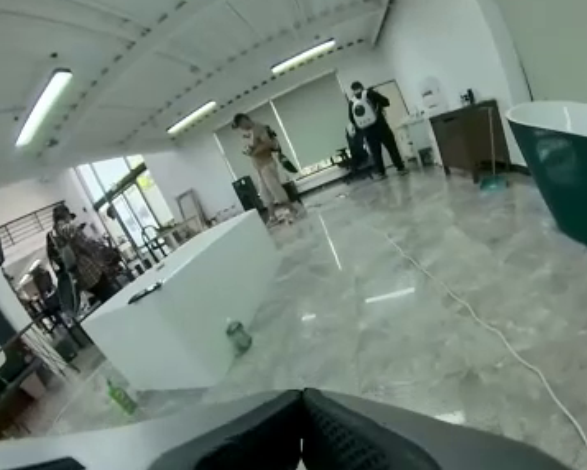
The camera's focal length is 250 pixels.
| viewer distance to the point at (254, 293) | 1.7 m |
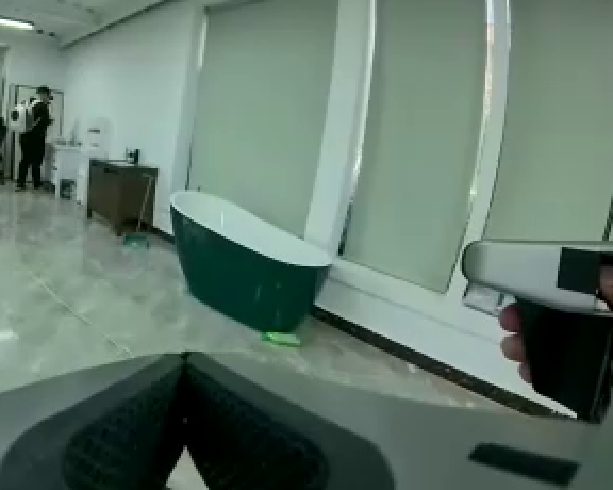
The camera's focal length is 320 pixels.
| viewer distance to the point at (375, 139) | 2.3 m |
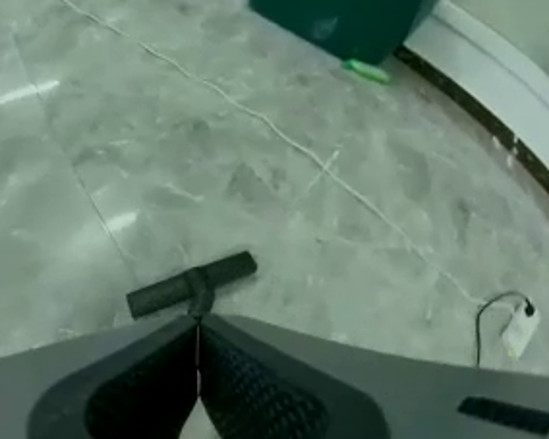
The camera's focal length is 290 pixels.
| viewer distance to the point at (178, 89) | 0.9 m |
